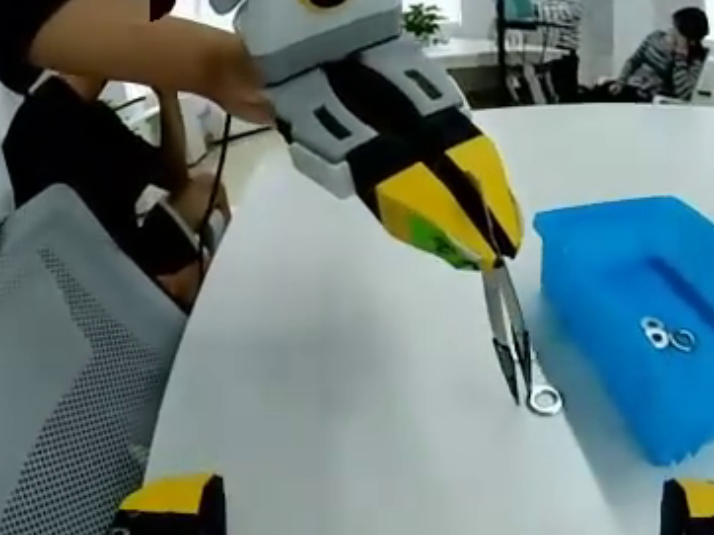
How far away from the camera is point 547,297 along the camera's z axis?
25.3 centimetres

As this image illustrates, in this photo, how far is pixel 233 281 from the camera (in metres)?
0.357

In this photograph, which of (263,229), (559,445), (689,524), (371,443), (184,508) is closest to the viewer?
(689,524)

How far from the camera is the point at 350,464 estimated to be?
0.186 m

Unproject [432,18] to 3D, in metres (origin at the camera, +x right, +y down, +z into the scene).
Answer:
(0.482, -1.933, 2.787)

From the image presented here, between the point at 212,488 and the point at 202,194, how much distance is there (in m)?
0.955

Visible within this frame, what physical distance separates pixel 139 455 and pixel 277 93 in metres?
0.235

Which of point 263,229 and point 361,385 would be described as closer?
point 361,385

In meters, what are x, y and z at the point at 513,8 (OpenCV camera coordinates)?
(0.634, -1.192, 1.533)

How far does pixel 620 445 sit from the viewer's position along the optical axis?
155 millimetres

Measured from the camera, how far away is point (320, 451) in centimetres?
19.6

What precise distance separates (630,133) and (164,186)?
0.960m

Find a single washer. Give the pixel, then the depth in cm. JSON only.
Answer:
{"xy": [545, 399], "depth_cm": 19.0}

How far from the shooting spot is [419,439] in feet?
0.623

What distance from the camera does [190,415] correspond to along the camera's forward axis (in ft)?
0.771

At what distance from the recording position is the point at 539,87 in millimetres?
2066

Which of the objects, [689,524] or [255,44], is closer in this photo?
[689,524]

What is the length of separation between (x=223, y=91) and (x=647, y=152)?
0.521 meters
